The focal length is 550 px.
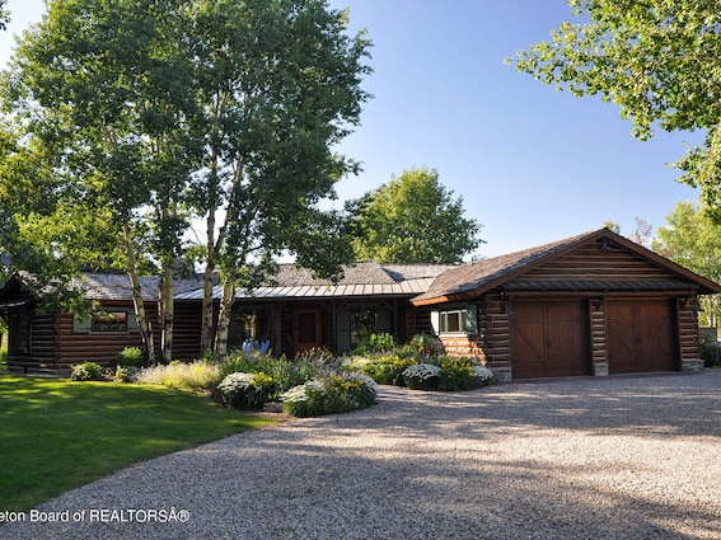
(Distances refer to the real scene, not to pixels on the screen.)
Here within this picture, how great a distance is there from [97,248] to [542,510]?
15.5 meters

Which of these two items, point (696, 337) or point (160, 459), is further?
point (696, 337)

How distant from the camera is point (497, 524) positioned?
4697mm

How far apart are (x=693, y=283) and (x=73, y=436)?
1846 centimetres

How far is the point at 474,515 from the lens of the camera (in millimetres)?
4908

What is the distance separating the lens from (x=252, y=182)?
16573 mm

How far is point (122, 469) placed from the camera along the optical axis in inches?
270

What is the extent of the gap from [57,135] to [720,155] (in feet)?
54.5

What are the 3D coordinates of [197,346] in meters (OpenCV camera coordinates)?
(-7.18, 3.36, 23.91)

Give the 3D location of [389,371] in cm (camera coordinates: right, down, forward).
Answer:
(84, 295, 1586)

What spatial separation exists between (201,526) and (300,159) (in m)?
12.3

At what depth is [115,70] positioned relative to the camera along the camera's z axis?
16.3 meters

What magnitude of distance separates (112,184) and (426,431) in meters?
11.4

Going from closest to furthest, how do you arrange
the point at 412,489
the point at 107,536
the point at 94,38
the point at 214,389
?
the point at 107,536
the point at 412,489
the point at 214,389
the point at 94,38

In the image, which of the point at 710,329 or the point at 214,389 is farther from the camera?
the point at 710,329

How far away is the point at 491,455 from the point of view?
711 centimetres

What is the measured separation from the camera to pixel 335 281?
18155 mm

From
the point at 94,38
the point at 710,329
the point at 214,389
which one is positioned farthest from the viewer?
the point at 710,329

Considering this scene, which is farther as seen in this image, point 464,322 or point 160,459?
point 464,322

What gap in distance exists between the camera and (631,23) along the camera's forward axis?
398 inches

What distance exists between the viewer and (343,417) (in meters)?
10.4

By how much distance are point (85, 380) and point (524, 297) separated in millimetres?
14574

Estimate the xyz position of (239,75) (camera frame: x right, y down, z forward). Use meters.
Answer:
(-3.80, -6.12, 17.09)
